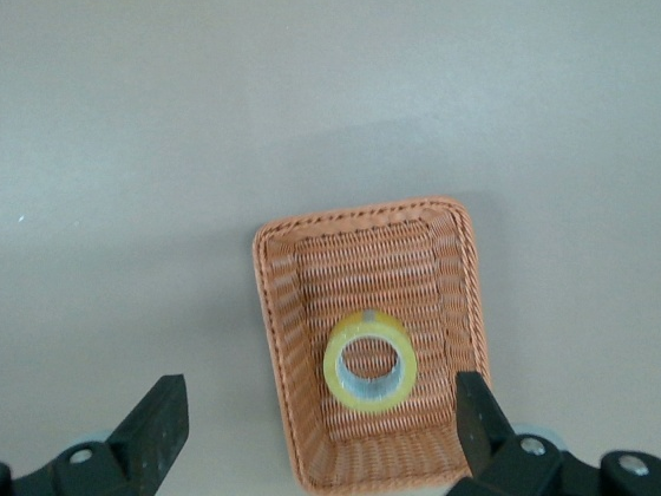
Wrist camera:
Operator: Need depth of the tape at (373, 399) from the camera. Round it. Don't use digits.
Robot: Fifty-five centimetres
Operator: Lateral shift needed to align the end effector with the tape? Round it. Don't use digits.
Robot: Right four centimetres
